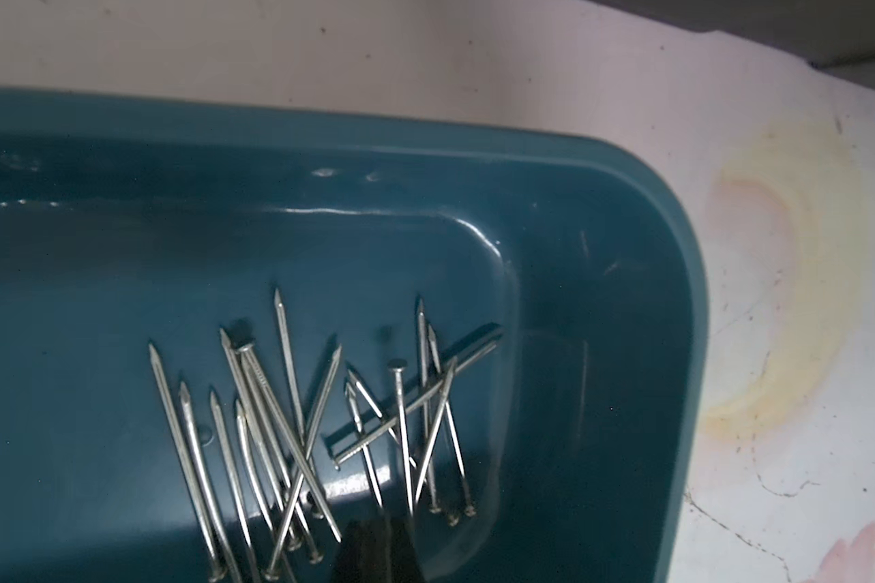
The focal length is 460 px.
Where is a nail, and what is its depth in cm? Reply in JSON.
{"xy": [156, 360], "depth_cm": 12.7}
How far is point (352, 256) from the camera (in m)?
0.139
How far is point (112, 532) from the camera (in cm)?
13.2
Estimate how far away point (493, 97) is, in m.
0.150
